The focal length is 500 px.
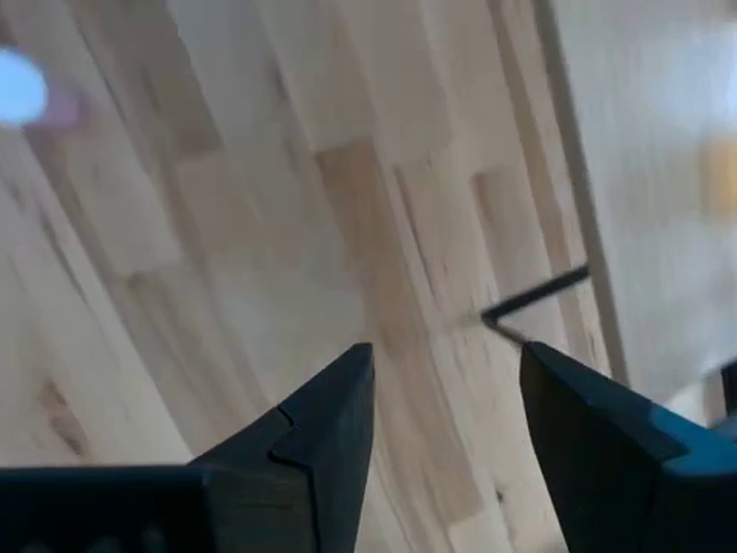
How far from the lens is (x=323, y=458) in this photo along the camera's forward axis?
0.064m

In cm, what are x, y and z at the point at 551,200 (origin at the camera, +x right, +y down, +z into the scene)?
(13.0, -5.4, 34.2)

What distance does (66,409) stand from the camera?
291 mm

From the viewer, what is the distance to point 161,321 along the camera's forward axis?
294 millimetres

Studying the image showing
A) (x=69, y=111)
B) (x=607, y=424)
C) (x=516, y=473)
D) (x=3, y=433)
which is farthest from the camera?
(x=516, y=473)

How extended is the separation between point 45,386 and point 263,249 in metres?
0.139

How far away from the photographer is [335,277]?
314mm

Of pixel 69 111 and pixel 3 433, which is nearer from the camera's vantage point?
pixel 69 111

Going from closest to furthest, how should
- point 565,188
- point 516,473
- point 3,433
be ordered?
1. point 3,433
2. point 565,188
3. point 516,473

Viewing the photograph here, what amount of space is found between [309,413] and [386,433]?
28.8 centimetres

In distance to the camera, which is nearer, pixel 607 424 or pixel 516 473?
pixel 607 424

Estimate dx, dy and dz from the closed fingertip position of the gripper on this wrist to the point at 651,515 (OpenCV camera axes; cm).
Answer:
(1.4, 1.0, -5.1)

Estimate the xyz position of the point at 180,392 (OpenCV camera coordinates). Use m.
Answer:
(-0.111, 0.069, 0.304)

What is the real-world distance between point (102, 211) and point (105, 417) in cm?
11.8

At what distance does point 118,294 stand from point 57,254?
3.6 centimetres

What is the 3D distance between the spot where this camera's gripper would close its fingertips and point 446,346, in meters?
0.240

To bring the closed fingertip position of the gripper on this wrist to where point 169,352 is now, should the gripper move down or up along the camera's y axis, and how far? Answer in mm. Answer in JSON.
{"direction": "down", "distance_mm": 25}

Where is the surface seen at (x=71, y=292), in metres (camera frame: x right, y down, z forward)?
(-0.159, 0.009, 0.280)

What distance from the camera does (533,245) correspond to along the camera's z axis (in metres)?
0.345

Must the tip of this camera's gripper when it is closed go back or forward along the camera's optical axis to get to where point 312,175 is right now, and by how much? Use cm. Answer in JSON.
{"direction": "forward", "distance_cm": 19.1}

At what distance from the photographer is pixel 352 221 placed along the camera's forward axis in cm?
31.0

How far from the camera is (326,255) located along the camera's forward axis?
31.0 centimetres

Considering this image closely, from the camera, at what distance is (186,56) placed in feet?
0.887

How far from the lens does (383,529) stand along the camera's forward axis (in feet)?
1.179

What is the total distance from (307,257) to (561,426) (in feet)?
0.784

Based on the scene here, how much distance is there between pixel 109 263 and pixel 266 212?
8.8cm

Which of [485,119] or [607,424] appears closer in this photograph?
[607,424]
